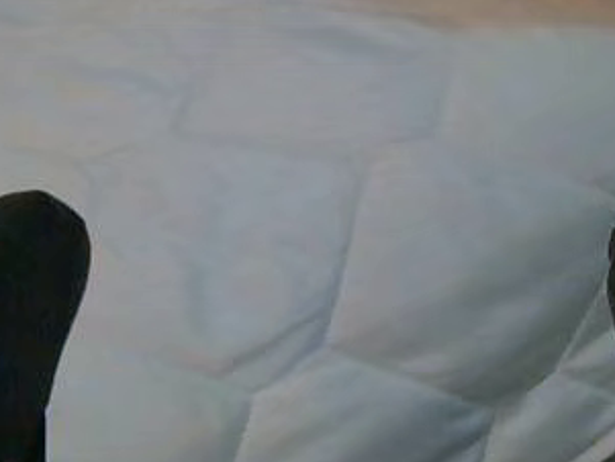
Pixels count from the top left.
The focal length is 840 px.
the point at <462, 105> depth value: 39.3 cm
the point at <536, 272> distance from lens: 37.0 cm
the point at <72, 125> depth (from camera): 40.9 cm
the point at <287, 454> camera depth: 33.4 cm
